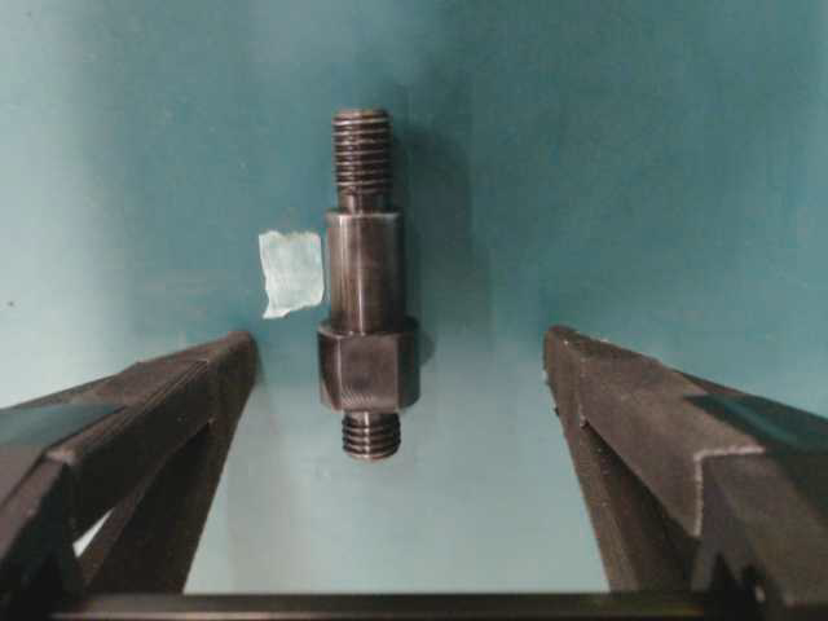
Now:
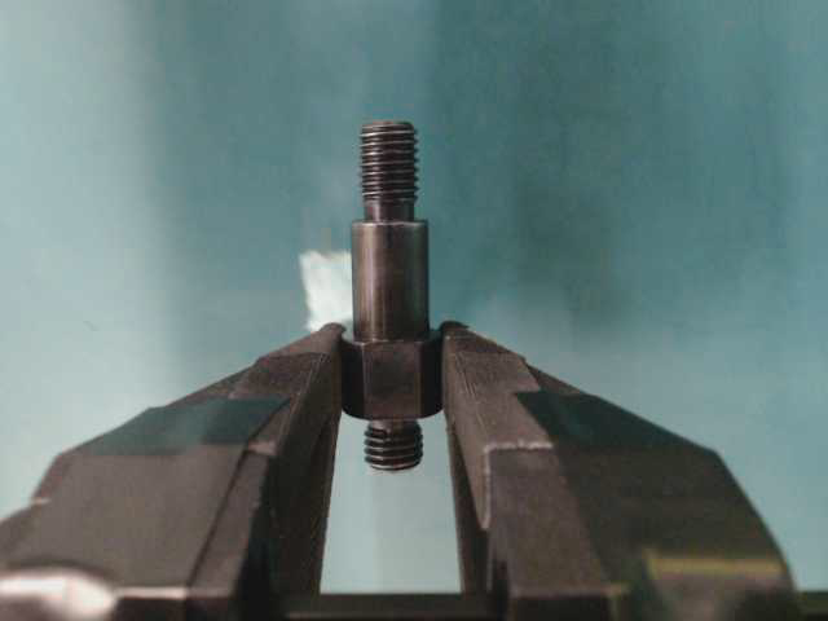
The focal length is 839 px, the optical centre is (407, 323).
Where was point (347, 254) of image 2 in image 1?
[312, 235]
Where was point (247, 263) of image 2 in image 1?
[195, 240]
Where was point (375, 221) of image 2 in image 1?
[350, 213]
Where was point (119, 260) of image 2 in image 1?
[44, 231]
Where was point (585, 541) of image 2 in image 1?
on the gripper
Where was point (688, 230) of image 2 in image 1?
[698, 223]
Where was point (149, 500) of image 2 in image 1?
out of view
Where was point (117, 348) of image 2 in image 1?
[40, 333]
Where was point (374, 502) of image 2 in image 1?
[333, 511]
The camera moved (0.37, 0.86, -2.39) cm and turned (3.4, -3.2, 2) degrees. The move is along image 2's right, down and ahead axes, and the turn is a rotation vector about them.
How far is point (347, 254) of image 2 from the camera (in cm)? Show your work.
Match in image 1: (312, 235)
Lens distortion: small
With the camera's turn undone = (312, 235) rotated by (-3.4, 3.2, -2) degrees = (357, 288)
Parallax in y = 288 - 254 = 34 px
Pixels from centre = 288 - 323 = -35 px
Depth = (focal length * move down - pixels from centre * move ahead) / parallax = (839 * 0.86 - (-35) * (-2.39)) / 34 = (721.54 - 83.65) / 34 = 637.89 / 34 = 18.8 cm
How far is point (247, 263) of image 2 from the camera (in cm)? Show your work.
Match in image 1: (195, 240)
Lens distortion: small
With the camera's turn undone = (195, 240) rotated by (-3.4, 3.2, -2) degrees = (243, 297)
Parallax in y = 297 - 263 = 34 px
Pixels from centre = 297 - 323 = -26 px
Depth = (focal length * move down - pixels from centre * move ahead) / parallax = (839 * 0.86 - (-26) * (-2.39)) / 34 = (721.54 - 62.14) / 34 = 659.4 / 34 = 19.4 cm
